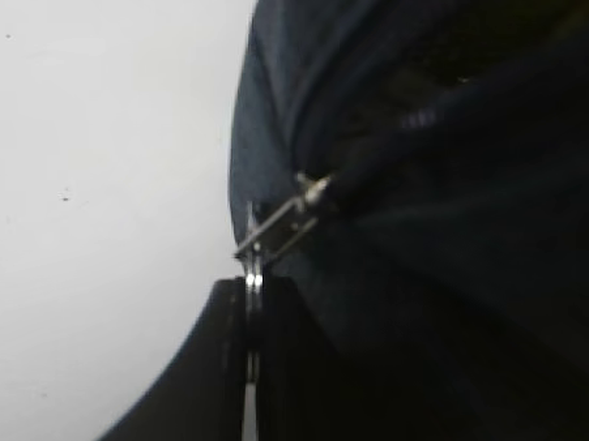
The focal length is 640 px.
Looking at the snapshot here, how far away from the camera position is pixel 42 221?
6.70 inches

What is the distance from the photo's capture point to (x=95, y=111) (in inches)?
7.45

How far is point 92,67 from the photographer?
0.196 metres

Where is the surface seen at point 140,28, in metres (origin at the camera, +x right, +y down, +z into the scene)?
(-0.051, -0.064, 0.207)

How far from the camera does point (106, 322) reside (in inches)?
6.34

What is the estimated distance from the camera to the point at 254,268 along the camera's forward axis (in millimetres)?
115

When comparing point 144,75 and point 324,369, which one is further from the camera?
point 144,75

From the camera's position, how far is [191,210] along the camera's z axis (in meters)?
0.179

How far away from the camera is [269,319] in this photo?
0.327 feet

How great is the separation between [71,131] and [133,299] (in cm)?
5.6

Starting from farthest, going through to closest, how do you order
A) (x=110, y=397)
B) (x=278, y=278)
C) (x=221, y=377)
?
(x=110, y=397)
(x=278, y=278)
(x=221, y=377)

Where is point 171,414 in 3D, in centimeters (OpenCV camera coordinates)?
(-1.4, 2.3, 7.6)

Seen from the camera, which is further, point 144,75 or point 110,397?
point 144,75

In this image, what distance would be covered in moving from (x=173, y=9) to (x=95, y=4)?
0.084ft

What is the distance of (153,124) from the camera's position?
0.190 m

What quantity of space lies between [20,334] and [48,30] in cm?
10.0

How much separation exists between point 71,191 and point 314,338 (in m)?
0.107

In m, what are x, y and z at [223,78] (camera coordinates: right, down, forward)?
(-0.023, -0.046, 0.203)

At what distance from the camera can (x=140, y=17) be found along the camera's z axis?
209mm

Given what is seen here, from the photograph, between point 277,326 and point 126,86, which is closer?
point 277,326

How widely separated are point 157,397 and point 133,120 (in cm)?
12.6

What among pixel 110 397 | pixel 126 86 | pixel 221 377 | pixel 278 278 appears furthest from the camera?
pixel 126 86

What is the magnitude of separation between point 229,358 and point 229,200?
3.79 inches
